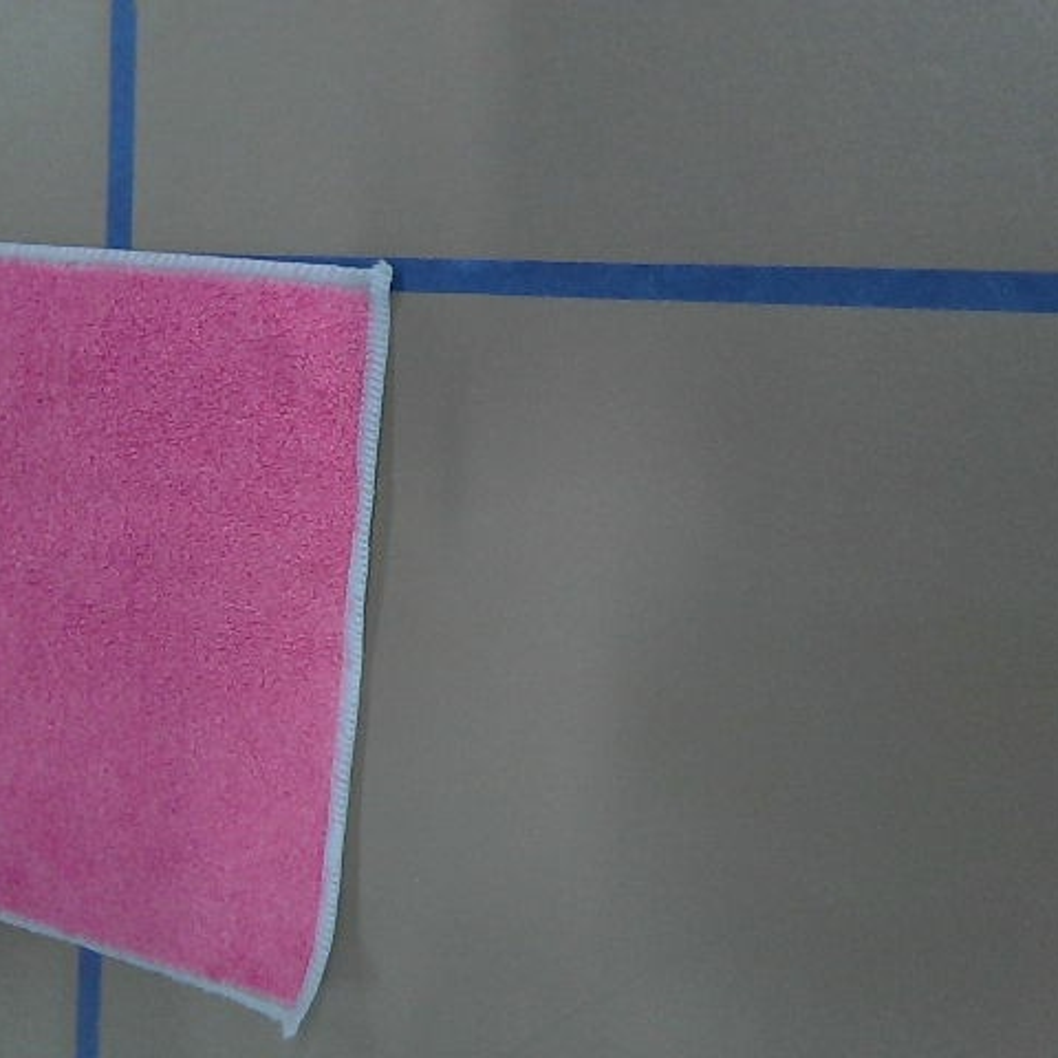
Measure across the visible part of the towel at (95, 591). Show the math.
Physical size: about 24.1 cm
Opposite edges: (76, 941), (114, 252)
Size in the image = sqrt((114 - 76)^2 + (941 - 252)^2) = 690 px
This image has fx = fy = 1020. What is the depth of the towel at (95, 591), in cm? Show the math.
Depth = focal length * physical size / size in the image = 1020 * 24.1 / 690 = 35.6 cm
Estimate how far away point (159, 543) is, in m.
0.34
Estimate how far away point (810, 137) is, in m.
0.27
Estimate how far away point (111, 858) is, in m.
0.35
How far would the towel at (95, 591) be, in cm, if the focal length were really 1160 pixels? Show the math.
Depth = focal length * physical size / size in the image = 1160 * 24.1 / 690 = 40.5 cm
